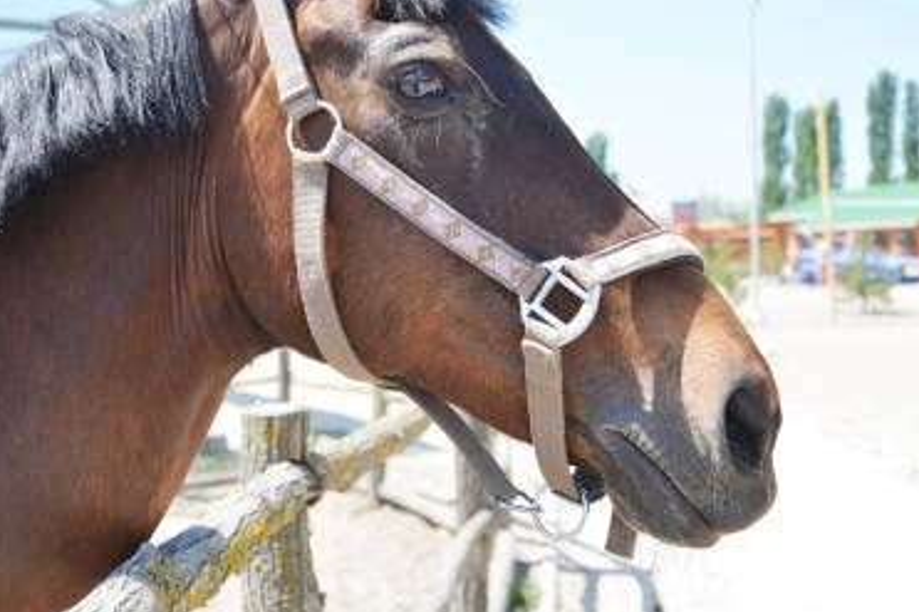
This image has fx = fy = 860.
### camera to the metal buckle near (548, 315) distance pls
It's roughly 65.2 centimeters from the lens.

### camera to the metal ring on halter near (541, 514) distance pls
It's roughly 76.3 centimeters from the lens.

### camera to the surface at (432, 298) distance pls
It's roughly 68.4 centimeters from the lens.

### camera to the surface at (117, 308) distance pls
It's roughly 68.2 centimeters from the lens.

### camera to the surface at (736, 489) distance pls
It's roughly 62.2 centimeters from the lens.

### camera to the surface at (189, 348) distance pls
It's roughly 71.6 centimeters from the lens.

